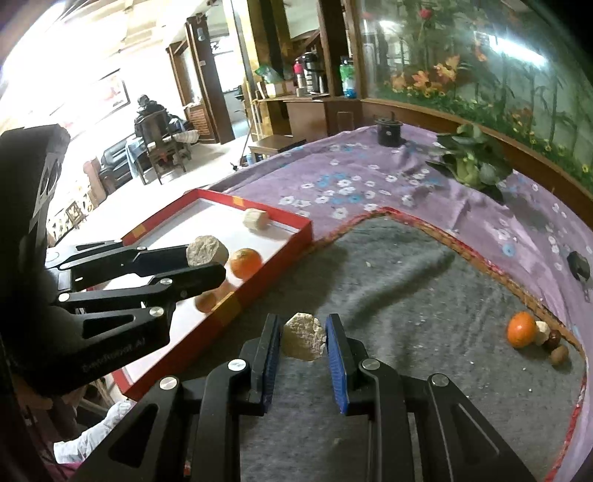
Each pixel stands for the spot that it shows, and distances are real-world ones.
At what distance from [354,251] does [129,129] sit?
195.57 inches

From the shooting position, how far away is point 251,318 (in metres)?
0.205

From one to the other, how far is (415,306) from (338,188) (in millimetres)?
234

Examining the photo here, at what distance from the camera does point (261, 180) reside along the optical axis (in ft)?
1.350

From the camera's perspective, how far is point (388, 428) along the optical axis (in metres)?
0.048

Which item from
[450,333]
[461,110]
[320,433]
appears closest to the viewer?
[320,433]

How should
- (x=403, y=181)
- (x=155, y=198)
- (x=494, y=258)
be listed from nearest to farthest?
(x=494, y=258)
(x=403, y=181)
(x=155, y=198)

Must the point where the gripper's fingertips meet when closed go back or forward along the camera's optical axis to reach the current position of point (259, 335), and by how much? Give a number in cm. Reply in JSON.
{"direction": "forward", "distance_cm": 6.3}

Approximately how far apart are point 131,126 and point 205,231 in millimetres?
4778

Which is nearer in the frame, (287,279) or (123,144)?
(287,279)

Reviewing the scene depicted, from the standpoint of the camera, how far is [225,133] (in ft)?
10.659

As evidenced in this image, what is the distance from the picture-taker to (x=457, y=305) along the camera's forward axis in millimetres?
182

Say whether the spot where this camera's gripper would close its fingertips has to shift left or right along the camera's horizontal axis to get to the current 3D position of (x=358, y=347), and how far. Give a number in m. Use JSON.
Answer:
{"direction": "right", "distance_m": 0.024}

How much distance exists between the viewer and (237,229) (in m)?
0.303

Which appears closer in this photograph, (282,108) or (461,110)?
(461,110)

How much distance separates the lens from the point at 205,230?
12.28 inches

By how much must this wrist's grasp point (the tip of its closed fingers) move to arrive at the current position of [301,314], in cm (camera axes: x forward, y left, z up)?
(-1.3, 0.0, 1.0)

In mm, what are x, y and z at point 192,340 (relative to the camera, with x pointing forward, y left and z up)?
(165, 87, -62)

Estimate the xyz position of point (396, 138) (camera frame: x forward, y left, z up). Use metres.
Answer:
(0.450, -0.231, 0.296)

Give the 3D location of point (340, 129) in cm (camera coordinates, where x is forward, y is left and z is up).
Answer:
(137.3, -28.4, 92.5)

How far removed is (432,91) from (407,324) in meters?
1.364

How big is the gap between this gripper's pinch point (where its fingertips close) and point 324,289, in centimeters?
9.4

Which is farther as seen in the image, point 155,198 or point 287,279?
point 155,198

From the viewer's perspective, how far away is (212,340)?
188mm

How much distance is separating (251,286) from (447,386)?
0.575 ft

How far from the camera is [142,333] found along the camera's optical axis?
74 mm

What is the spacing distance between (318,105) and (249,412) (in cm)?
165.1
